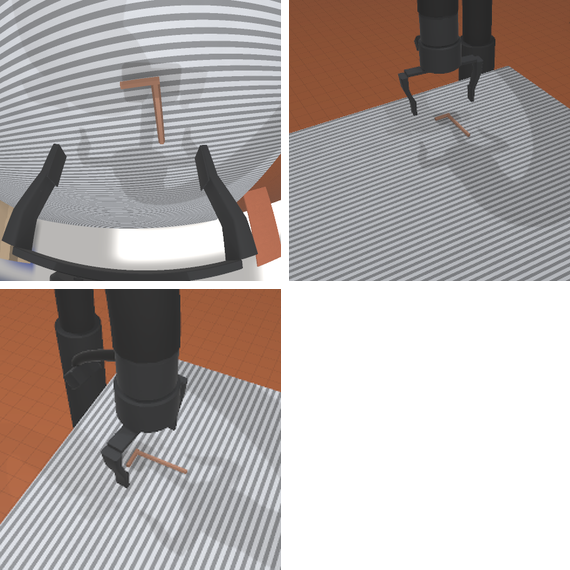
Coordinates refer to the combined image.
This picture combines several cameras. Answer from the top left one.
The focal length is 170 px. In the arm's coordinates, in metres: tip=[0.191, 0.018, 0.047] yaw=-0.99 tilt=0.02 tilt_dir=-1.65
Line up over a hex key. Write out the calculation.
Hex key: pixel (155, 98)
Where the gripper would land: (130, 110)
Offset right in the picture: about 0.022 m
Offset up in the picture: about 0.018 m
Picture right, in the arm's axes = (cos(yaw), sin(yaw)) = (cos(-0.99), sin(-0.99)) = (0.549, -0.836)
Picture up, in the arm's axes = (-sin(yaw), cos(yaw)) = (0.836, 0.549)
Move = offset right * picture right + offset up * picture up = 0.022 * (0.549, -0.836) + 0.018 * (0.836, 0.549) = (0.027, -0.009) m
New position = tip + move = (0.191, 0.018) + (0.027, -0.009) = (0.218, 0.009) m
Distance to move = sqrt(0.027^2 + (-0.009)^2) = 0.028 m
Lined up to begin with (within 0.02 m)? 0.028 >= 0.02, so no
